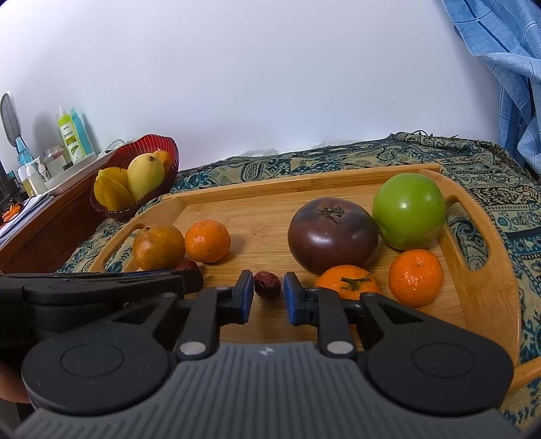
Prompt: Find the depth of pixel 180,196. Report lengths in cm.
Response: 34.7

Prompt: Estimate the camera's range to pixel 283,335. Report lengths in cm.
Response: 14.9

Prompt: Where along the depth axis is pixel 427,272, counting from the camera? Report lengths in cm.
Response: 12.4

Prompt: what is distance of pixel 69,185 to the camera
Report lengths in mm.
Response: 437

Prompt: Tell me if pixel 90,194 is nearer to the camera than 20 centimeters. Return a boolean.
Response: False

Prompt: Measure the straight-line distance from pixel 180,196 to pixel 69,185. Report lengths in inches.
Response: 13.3

